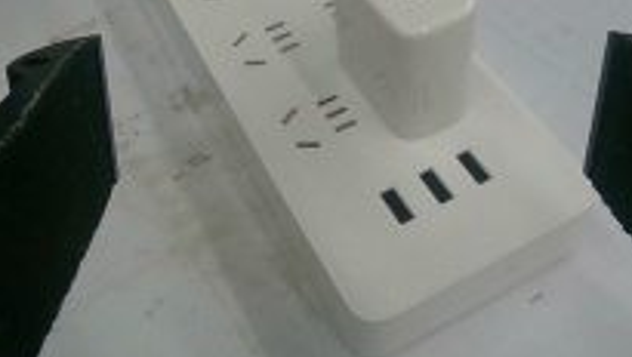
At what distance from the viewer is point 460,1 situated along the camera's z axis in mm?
181

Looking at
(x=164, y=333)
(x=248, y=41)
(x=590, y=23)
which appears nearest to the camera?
(x=164, y=333)

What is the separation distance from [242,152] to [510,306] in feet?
0.346

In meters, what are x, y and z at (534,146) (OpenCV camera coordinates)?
(0.068, -0.010, 0.210)

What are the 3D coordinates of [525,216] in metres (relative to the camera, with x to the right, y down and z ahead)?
(0.060, 0.011, 0.197)

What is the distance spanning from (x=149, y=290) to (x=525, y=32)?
0.182 metres

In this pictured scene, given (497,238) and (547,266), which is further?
(547,266)

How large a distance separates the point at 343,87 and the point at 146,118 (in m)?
0.086

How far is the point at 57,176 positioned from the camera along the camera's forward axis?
92mm

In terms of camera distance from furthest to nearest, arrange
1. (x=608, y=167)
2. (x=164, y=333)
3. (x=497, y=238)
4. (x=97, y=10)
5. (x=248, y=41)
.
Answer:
(x=97, y=10), (x=248, y=41), (x=164, y=333), (x=497, y=238), (x=608, y=167)

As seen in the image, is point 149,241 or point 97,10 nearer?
point 149,241

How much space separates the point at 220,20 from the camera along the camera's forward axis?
0.829 feet

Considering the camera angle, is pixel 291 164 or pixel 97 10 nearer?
pixel 291 164

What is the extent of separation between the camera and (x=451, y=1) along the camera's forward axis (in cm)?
18.2

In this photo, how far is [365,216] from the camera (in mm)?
201

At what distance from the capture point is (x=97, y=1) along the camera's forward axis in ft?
1.005

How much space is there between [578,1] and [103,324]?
0.755ft

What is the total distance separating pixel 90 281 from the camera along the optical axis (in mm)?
228

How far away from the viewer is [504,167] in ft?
0.678

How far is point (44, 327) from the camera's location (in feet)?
0.290

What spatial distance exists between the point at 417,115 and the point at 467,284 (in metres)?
0.052

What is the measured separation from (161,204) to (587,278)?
0.145 meters

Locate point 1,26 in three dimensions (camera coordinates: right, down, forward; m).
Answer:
(-0.147, -0.071, 0.302)
